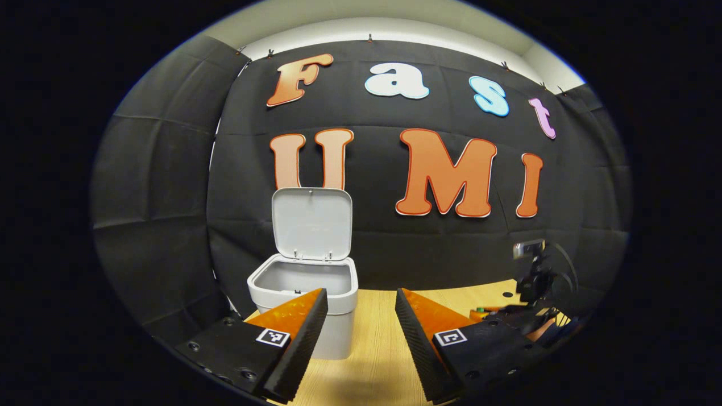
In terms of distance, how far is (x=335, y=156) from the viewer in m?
0.605

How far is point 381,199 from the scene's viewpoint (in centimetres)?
61.6

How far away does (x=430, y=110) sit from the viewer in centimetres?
55.0

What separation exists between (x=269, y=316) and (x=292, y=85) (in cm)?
90.2

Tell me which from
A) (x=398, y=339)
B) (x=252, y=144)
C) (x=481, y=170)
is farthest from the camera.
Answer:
(x=252, y=144)

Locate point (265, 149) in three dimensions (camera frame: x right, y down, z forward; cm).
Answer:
(-39.0, -25.3, 64.6)

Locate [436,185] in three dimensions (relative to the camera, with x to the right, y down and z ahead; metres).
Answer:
(0.254, -0.069, 0.575)

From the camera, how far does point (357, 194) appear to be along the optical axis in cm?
62.2

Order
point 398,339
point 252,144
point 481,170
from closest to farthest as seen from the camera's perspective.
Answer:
point 398,339 < point 481,170 < point 252,144

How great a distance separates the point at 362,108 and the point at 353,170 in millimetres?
273

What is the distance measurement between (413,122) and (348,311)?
2.145 feet

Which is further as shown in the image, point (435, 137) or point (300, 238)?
point (435, 137)

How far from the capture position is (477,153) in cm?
53.6

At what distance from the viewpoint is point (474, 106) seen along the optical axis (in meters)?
0.524

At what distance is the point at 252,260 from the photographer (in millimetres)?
683

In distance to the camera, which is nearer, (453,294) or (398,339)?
(398,339)

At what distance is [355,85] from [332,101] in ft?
0.414

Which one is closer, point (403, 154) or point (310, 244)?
point (310, 244)

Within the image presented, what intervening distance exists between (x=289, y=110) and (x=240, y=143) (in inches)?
10.54

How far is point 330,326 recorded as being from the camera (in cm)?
28.3

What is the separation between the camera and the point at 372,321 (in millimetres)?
529

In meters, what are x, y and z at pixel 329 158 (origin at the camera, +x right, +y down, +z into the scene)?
(-0.110, -0.177, 0.610)

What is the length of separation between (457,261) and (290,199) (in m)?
0.687
